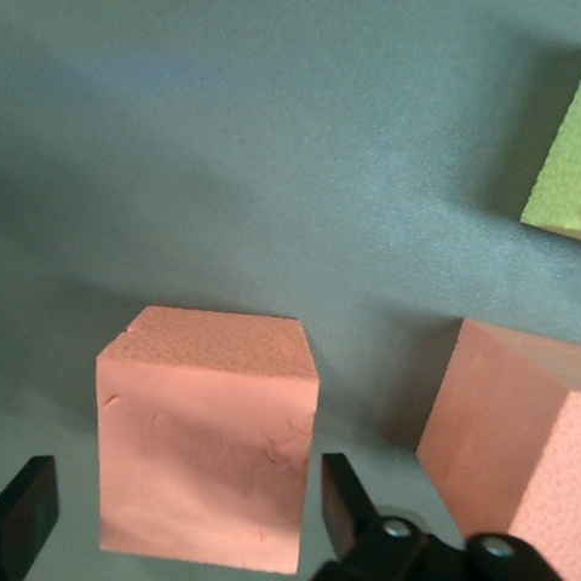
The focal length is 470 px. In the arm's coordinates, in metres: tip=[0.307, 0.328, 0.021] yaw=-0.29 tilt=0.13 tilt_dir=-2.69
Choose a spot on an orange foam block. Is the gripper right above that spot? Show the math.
Orange foam block: at (208, 393)
Where the gripper would land: (189, 462)
Gap right in the picture ~ 0.011 m
Gap up in the picture ~ 0.042 m
Picture right, in the arm's axes = (cos(yaw), sin(yaw)) = (cos(-0.29), sin(-0.29)) = (0.958, -0.286)
Picture up, in the arm's axes = (-sin(yaw), cos(yaw)) = (0.286, 0.958)
Move = gap right * picture right + gap up * picture up = 0.011 * (0.958, -0.286) + 0.042 * (0.286, 0.958) = (0.023, 0.037) m
Goal = tip + move = (0.307, 0.328) + (0.023, 0.037) = (0.330, 0.365) m
Distance to move = sqrt(0.023**2 + 0.037**2) = 0.044 m
Lined up (within 0.02 m)? 0.044 >= 0.02, so no
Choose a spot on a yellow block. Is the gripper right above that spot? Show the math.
Yellow block: at (565, 205)
Where the gripper would land: (189, 462)
Gap right in the picture ~ 0.117 m
Gap up in the picture ~ 0.088 m
Picture right, in the arm's axes = (cos(yaw), sin(yaw)) = (cos(-0.29), sin(-0.29)) = (0.958, -0.286)
Picture up, in the arm's axes = (-sin(yaw), cos(yaw)) = (0.286, 0.958)
Move = gap right * picture right + gap up * picture up = 0.117 * (0.958, -0.286) + 0.088 * (0.286, 0.958) = (0.137, 0.051) m
Goal = tip + move = (0.307, 0.328) + (0.137, 0.051) = (0.444, 0.379) m
Distance to move = sqrt(0.137**2 + 0.051**2) = 0.146 m
Lined up (within 0.02 m)? 0.146 >= 0.02, so no
